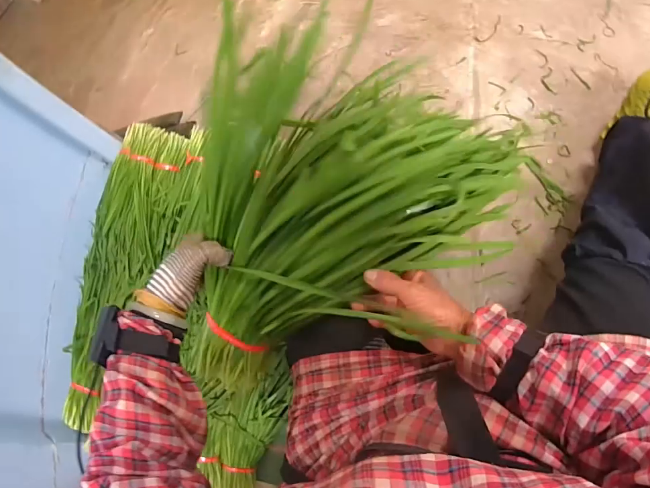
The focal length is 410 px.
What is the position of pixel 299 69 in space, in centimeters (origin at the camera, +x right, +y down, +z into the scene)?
(-3.3, -19.0, 42.4)

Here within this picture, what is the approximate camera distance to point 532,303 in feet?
2.51

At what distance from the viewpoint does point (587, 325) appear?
17.22 inches

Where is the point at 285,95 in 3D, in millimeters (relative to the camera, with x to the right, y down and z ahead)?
(-46, -158, 426)

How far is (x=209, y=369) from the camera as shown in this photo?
510 millimetres

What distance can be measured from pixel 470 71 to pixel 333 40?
461 mm

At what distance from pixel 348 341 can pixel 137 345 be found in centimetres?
23.4

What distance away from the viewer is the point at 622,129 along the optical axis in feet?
2.05

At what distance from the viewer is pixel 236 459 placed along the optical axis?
0.85m

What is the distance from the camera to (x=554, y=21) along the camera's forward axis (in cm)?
91.5

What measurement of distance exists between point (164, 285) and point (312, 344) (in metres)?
0.19

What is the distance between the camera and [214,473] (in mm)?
834

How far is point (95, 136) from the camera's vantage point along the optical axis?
0.99 meters

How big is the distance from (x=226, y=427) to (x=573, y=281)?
0.78 meters

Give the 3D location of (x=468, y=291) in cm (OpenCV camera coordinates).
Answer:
(29.8, 10.2, 82.5)

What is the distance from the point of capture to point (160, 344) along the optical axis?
0.38 m
